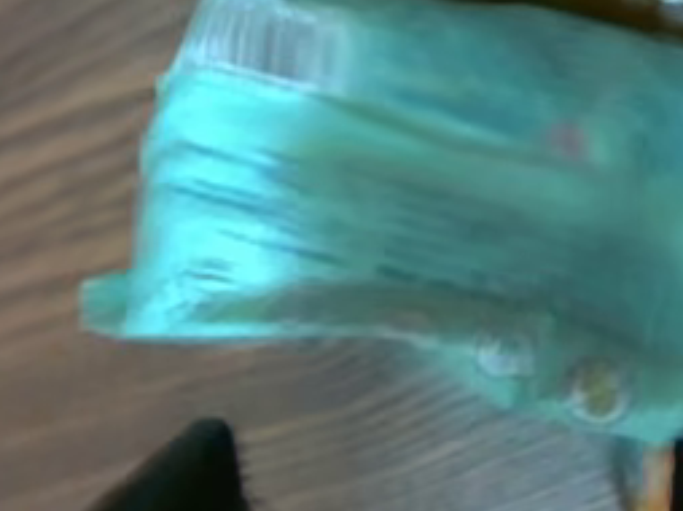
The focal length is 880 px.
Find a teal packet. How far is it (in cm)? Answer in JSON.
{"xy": [466, 178], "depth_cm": 15.8}
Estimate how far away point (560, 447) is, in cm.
21.0
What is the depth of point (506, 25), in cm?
16.2
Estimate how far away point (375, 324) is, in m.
0.163
